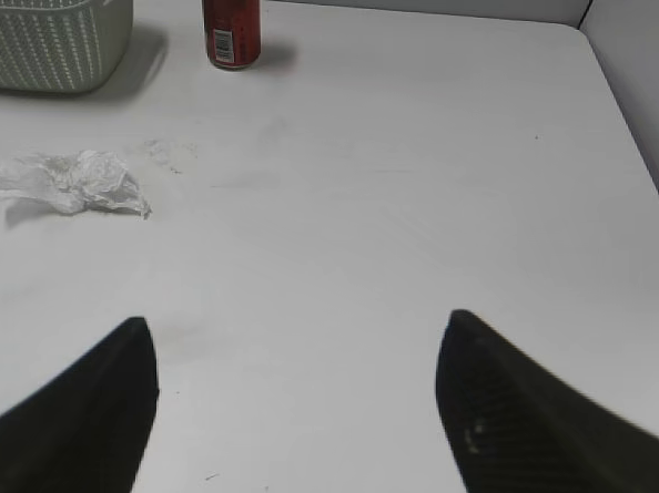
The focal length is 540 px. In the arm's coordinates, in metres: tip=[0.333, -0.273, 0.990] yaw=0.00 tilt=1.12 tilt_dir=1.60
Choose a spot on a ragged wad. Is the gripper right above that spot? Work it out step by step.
Ragged wad: pixel (72, 183)
Spot straight below the gripper: below the image
Gap right in the image: about -0.183 m
Gap up in the image: about 0.252 m
Image right, in the arm's axes = (cos(yaw), sin(yaw)) = (cos(0.00), sin(0.00)) = (1.000, 0.000)
Image up, in the arm's axes = (-sin(yaw), cos(yaw)) = (0.000, 1.000)
Move = gap right * image right + gap up * image up = -0.183 * (1.000, 0.000) + 0.252 * (0.000, 1.000) = (-0.183, 0.252) m
Goal = tip + move = (0.333, -0.273) + (-0.183, 0.252) = (0.150, -0.021) m
Distance to move = sqrt((-0.183)^2 + 0.252^2) = 0.311 m
Lined up (within 0.02 m)? 0.311 >= 0.02, so no
